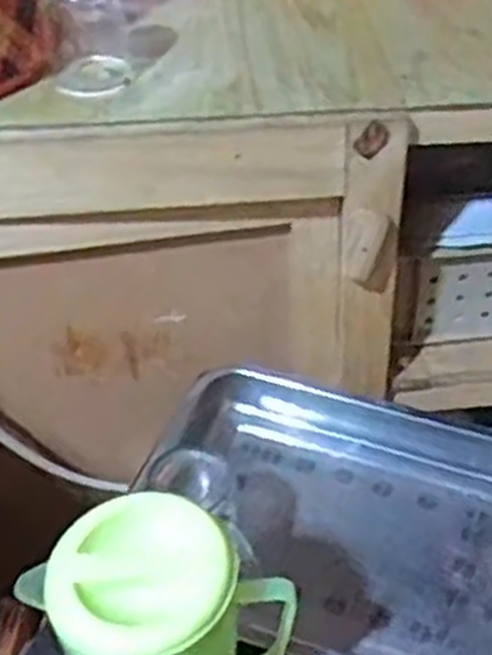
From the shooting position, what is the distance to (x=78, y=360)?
925 mm

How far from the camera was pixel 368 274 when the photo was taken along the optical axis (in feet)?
2.720

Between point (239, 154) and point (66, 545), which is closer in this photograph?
point (66, 545)

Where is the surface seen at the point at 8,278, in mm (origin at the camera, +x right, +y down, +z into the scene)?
(-221, -47, 856)

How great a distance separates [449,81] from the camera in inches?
30.73

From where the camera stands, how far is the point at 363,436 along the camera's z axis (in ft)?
2.833

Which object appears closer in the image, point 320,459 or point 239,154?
point 239,154

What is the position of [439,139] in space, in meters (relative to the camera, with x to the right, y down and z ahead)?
(0.170, -0.166, 0.768)

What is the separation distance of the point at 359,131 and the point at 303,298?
0.219 meters

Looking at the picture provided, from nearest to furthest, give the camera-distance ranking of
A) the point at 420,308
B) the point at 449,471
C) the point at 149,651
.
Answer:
the point at 149,651, the point at 449,471, the point at 420,308

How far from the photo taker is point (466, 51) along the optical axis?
83.2 cm

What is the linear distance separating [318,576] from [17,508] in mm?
380

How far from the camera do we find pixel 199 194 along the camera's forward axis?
0.779 meters

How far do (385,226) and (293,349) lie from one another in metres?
0.203

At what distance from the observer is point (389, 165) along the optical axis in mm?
766

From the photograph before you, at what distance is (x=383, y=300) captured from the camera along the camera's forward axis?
0.874 meters

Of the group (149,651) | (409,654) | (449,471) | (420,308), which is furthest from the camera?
(420,308)

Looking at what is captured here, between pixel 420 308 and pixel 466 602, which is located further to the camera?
pixel 420 308

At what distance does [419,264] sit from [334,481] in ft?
0.819

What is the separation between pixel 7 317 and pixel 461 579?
1.592ft

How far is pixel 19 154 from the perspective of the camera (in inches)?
29.38

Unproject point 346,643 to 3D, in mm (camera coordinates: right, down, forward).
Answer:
(80, 249, 722)

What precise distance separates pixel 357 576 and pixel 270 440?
160mm
